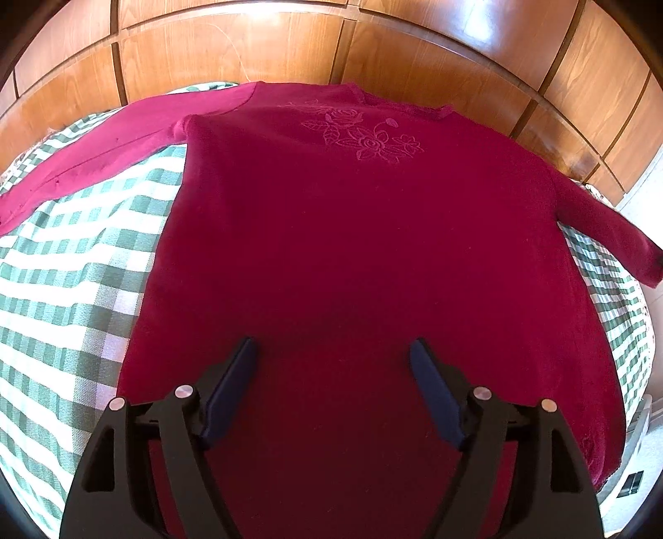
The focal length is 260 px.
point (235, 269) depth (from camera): 125 millimetres.
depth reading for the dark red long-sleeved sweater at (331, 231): 148 millimetres.
